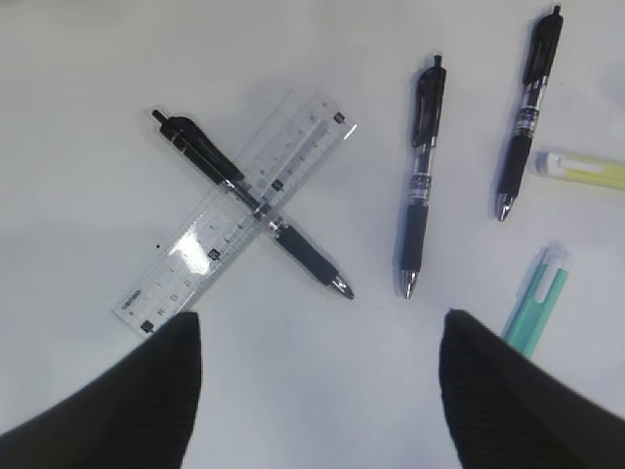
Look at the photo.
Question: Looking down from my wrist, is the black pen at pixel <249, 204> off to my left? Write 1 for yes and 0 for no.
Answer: 1

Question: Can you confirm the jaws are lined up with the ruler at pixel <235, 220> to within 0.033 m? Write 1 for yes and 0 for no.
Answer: 0

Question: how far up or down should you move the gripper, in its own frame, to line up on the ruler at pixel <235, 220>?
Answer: down: 2 cm

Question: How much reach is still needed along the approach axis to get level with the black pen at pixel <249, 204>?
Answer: 15 cm

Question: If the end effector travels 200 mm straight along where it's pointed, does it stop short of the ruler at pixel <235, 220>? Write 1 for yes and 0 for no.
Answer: 0

